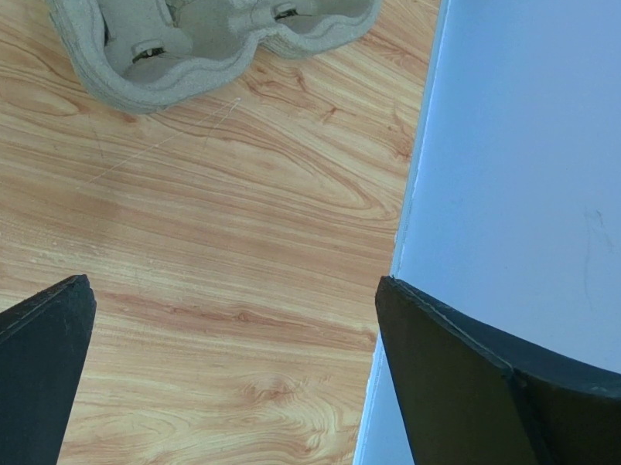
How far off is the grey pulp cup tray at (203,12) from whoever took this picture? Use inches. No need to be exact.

The depth is 11in.

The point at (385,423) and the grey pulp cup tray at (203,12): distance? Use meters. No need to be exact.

They're about 0.37m apart.

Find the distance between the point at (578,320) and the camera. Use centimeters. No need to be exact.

41cm from the camera.

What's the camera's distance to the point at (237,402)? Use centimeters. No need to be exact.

About 36cm.

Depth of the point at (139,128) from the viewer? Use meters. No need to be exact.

Depth: 0.30m.

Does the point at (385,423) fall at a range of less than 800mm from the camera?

Yep.

